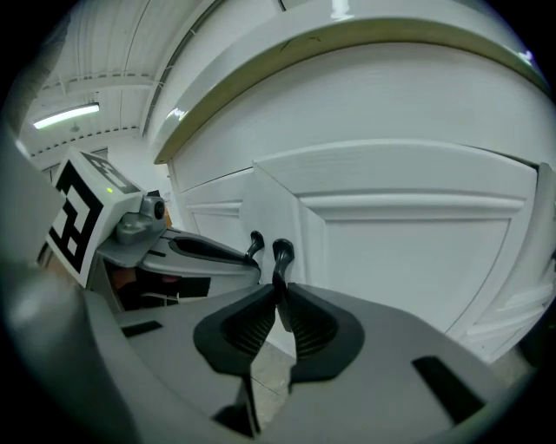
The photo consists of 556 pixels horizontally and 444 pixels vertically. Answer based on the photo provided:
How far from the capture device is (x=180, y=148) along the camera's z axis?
0.23 metres

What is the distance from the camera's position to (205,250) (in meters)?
0.14
